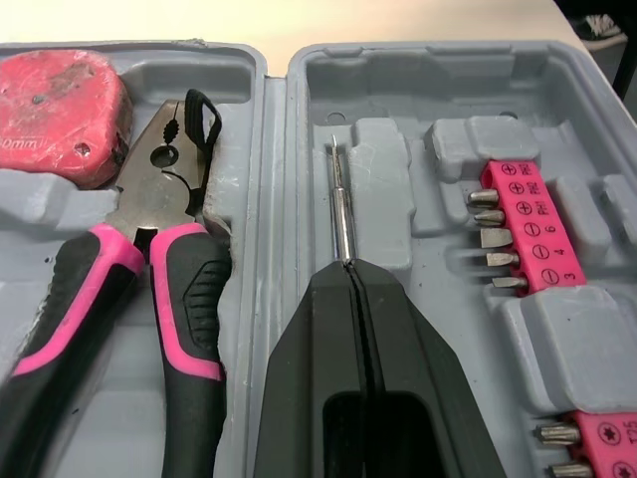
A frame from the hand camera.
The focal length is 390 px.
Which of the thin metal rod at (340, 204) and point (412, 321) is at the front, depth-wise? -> point (412, 321)
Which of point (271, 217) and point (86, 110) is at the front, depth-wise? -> point (271, 217)
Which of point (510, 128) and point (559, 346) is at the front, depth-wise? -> point (559, 346)
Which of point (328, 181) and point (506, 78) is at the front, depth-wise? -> point (328, 181)
